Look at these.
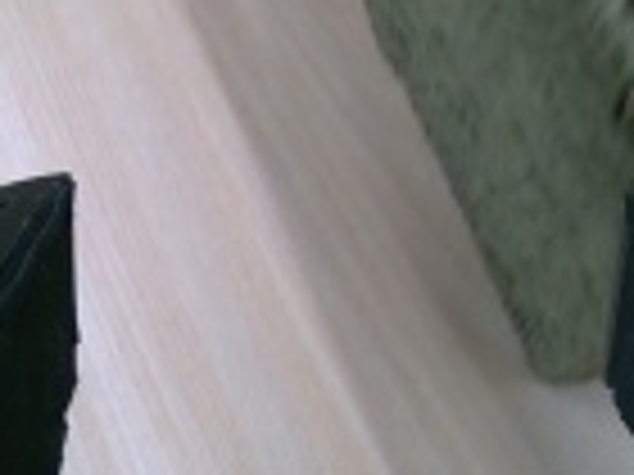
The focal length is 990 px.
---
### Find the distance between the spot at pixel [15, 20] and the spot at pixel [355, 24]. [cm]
9.0

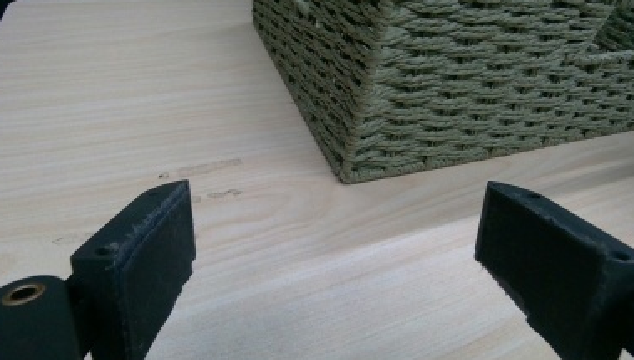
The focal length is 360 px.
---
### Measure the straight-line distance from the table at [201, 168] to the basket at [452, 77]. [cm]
16.1

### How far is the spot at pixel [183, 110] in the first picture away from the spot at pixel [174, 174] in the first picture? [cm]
1.7

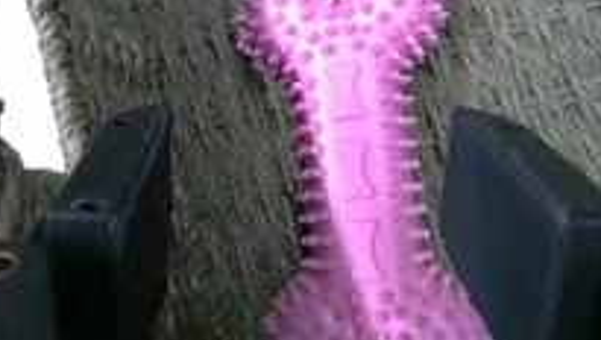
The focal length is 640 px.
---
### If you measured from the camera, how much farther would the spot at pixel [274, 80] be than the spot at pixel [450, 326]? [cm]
3.3

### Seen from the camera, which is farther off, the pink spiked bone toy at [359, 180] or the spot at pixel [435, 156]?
spot at pixel [435, 156]

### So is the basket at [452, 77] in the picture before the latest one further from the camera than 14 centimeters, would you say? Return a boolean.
true

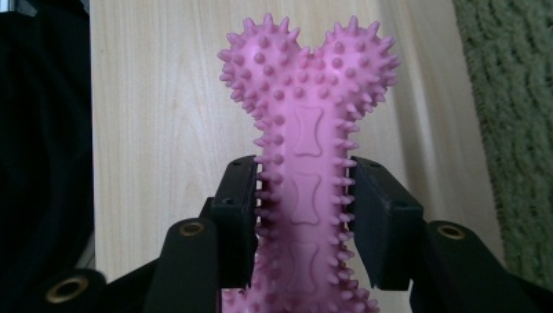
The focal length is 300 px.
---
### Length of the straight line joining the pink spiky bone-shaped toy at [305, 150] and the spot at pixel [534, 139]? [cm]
11.5

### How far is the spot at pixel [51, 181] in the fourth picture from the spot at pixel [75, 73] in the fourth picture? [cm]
11.0

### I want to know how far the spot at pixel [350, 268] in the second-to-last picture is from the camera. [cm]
16.4

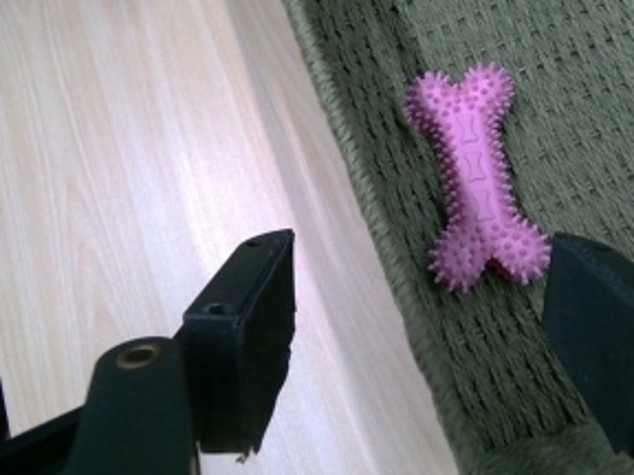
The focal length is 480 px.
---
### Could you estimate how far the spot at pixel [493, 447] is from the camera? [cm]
22.5

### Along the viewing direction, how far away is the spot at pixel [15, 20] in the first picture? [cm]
25.4

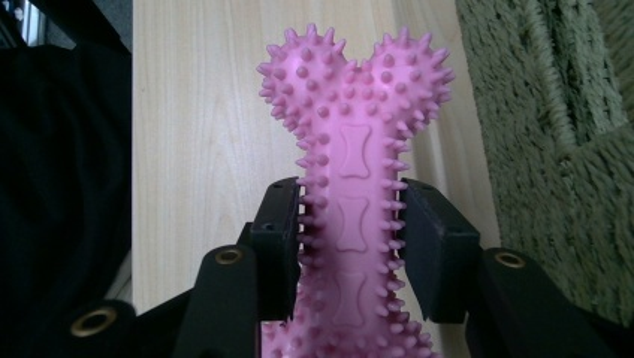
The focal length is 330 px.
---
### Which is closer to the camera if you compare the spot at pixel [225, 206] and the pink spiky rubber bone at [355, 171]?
pink spiky rubber bone at [355, 171]

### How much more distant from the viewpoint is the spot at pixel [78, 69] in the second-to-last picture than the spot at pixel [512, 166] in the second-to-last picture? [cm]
9.0

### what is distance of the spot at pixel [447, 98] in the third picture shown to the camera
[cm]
19.0

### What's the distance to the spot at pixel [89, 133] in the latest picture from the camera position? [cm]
31.2

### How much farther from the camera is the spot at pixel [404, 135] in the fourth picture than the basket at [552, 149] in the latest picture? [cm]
3.8

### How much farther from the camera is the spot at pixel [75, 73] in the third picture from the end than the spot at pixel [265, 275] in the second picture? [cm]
10.8

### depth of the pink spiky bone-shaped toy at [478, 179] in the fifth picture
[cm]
22.5

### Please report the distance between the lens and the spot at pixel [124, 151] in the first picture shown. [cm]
24.7

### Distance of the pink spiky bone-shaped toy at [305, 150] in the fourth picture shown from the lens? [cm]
7.7

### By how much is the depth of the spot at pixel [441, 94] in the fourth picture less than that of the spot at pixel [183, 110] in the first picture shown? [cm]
7.4

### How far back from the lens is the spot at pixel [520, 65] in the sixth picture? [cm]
15.6

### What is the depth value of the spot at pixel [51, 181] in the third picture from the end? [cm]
25.7

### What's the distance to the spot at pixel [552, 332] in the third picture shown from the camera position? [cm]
7.7

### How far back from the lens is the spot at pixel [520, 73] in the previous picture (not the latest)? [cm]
26.0

